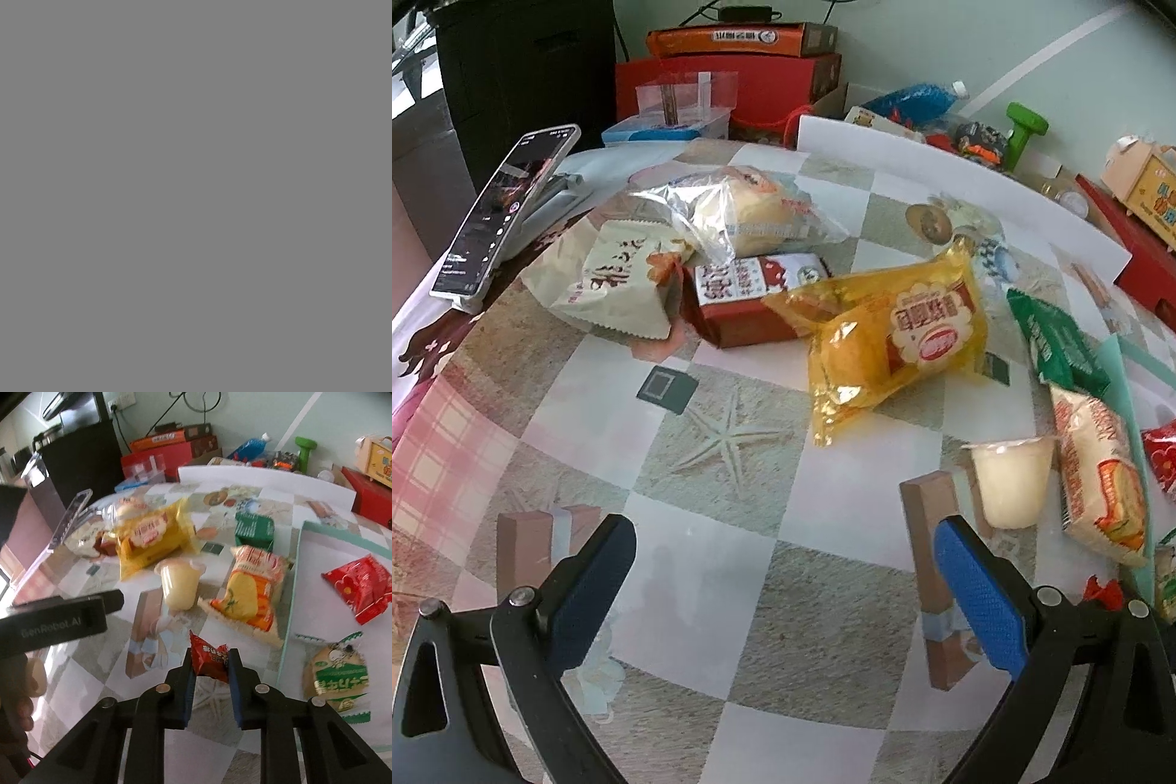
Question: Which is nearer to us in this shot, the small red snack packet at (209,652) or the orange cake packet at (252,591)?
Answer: the small red snack packet

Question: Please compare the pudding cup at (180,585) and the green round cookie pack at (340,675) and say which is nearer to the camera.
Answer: the green round cookie pack

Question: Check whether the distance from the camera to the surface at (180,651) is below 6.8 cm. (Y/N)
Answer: N

